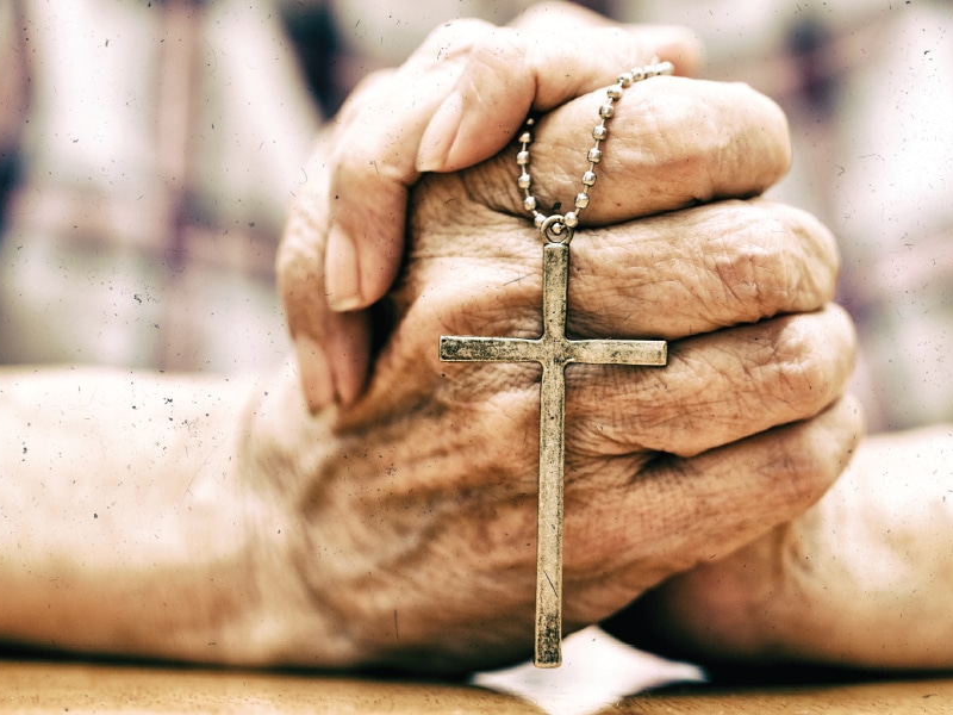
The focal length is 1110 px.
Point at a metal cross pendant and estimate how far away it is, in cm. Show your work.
Position in the image: (554, 417)
Opposite edges: (546, 666), (558, 216)
Size in pixels = sqrt((558 - 546)^2 + (666 - 216)^2) = 450 px
Real size: about 7.2 cm
Distance = focal length * real size / size in pixels = 1110 * 7.2 / 450 = 17.8 cm
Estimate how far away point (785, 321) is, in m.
0.175
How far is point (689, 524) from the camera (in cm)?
18.1
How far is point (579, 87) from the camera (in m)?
0.182
